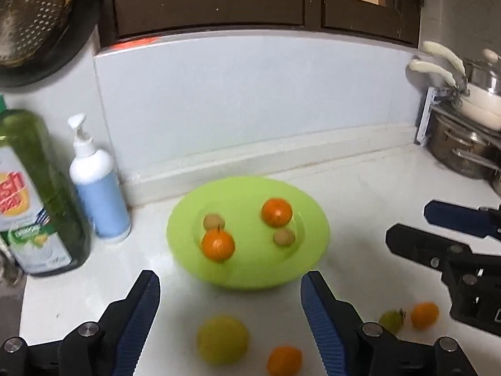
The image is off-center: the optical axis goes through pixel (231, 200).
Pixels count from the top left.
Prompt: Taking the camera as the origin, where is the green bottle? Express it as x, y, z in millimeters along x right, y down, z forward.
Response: -225, -5, 252

